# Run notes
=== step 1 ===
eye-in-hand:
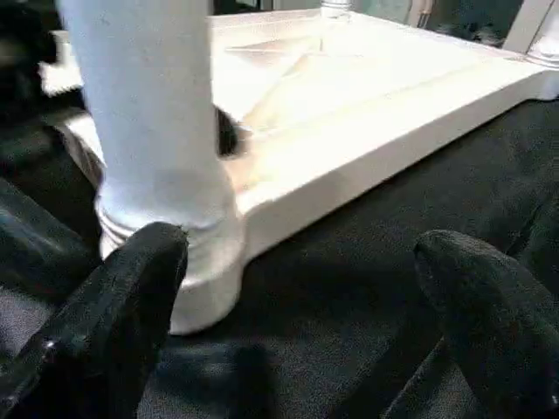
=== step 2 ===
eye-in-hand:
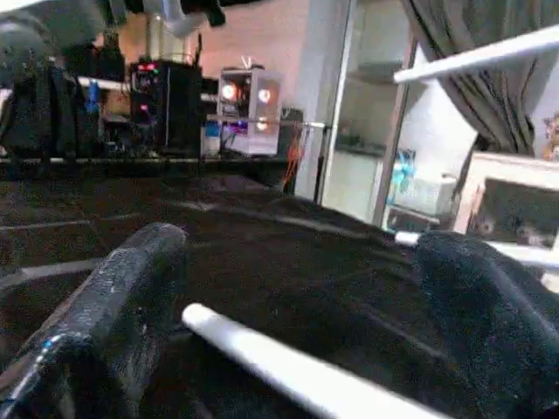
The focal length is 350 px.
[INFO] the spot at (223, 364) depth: 0.303m
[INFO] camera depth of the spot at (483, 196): 1.197m
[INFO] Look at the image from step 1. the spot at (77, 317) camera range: 0.068m
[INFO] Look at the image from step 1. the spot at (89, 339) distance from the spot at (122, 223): 0.097m
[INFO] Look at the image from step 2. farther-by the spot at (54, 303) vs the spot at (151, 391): 0.113m
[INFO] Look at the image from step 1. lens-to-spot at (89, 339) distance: 0.064m
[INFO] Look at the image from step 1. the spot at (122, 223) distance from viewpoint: 0.152m
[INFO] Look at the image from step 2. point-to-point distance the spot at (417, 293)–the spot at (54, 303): 0.452m
